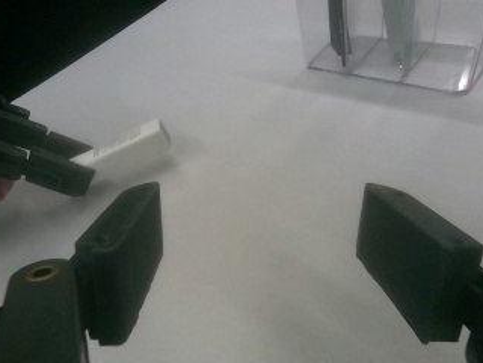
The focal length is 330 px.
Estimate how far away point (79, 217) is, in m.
0.247
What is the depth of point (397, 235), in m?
0.080
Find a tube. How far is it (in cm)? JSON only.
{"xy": [126, 142], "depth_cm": 23.3}
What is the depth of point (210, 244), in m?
0.197
